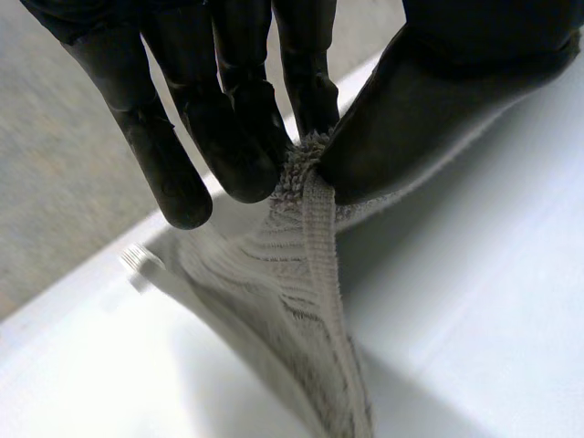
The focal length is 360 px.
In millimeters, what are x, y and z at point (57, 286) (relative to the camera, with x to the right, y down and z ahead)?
(-354, 98, 535)

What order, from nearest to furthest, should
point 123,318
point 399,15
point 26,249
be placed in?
point 123,318
point 26,249
point 399,15

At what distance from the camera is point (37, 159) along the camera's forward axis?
1.694 ft

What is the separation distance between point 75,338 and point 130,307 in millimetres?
70

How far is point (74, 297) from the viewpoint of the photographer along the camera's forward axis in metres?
0.473

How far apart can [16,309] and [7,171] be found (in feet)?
0.683

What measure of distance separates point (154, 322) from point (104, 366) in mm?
53

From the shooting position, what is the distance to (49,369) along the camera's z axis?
34.9 centimetres

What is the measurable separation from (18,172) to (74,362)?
323mm

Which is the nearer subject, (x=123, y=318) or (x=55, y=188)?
(x=123, y=318)

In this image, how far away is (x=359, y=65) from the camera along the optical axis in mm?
791

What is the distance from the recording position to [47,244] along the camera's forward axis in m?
0.543

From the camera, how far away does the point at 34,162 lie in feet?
1.691

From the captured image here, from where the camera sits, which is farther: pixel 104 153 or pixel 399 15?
pixel 399 15

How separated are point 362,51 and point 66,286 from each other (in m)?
0.730

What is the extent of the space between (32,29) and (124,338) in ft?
1.473

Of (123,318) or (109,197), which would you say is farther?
(109,197)

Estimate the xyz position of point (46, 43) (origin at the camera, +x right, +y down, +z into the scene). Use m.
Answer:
(-0.345, -0.250, 0.496)

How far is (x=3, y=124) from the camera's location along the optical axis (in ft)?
1.604

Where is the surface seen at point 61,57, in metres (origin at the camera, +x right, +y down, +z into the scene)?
(-0.331, -0.235, 0.508)

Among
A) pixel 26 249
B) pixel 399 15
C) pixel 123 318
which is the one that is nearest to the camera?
pixel 123 318

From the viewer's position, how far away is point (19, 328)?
0.472 m

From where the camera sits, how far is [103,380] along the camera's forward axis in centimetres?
29.5
